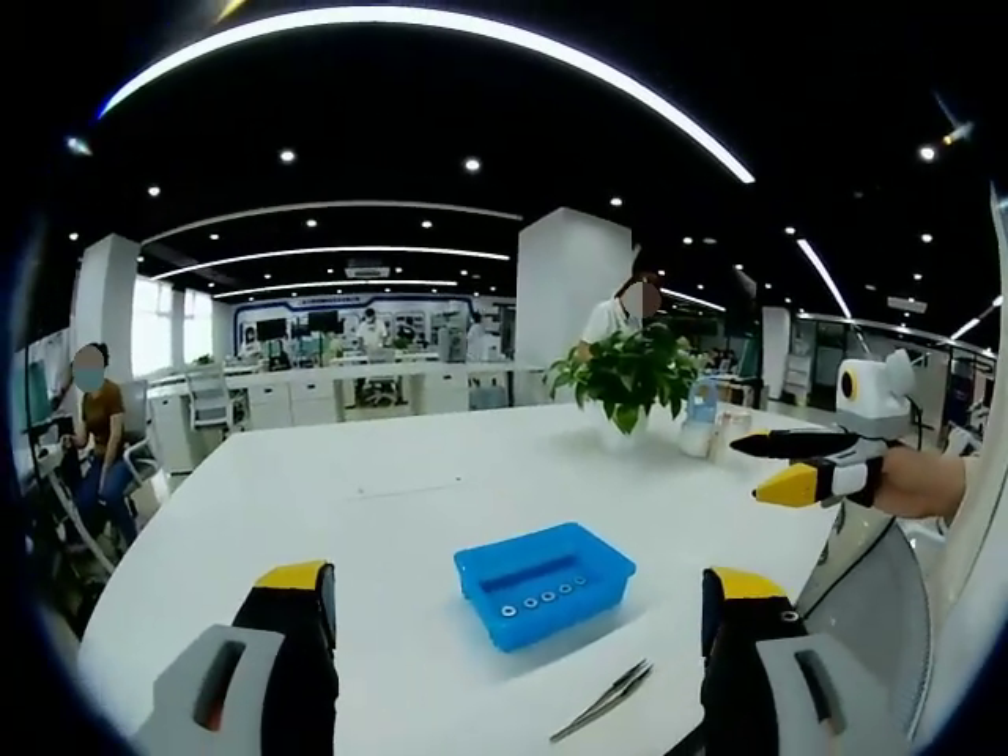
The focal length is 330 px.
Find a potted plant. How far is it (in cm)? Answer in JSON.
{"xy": [646, 369], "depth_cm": 75.0}
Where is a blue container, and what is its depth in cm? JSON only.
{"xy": [537, 583], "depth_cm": 35.6}
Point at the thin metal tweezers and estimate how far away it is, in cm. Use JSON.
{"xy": [638, 673], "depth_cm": 21.8}
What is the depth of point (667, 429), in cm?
104.5
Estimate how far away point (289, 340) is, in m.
4.45
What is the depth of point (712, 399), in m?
0.78
